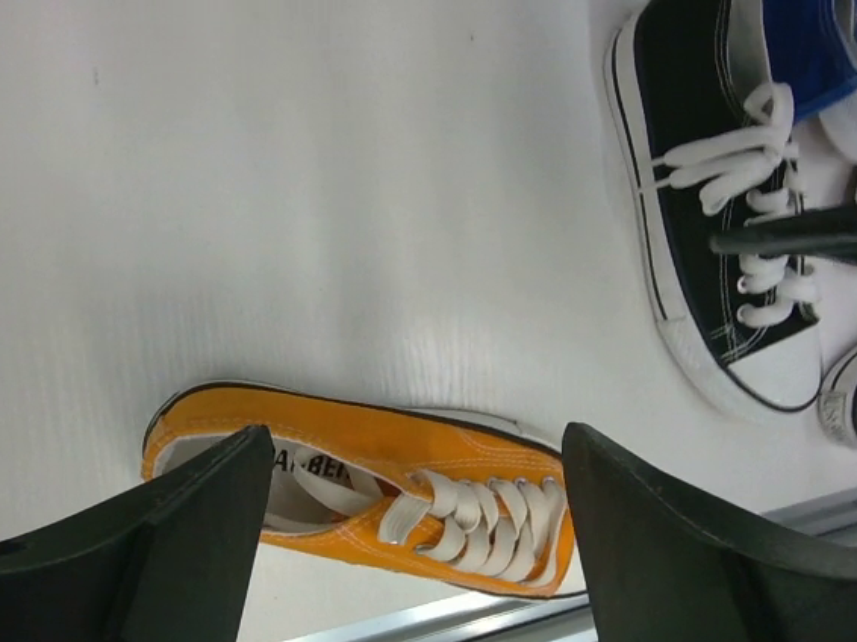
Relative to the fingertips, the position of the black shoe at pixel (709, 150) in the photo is higher.
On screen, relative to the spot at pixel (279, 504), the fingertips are higher.
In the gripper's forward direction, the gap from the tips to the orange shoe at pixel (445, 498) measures 3 centimeters.
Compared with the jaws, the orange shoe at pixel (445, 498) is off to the right.
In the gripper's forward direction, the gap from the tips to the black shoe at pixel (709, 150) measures 19 centimeters.
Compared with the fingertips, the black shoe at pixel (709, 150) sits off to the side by 15 centimeters right.
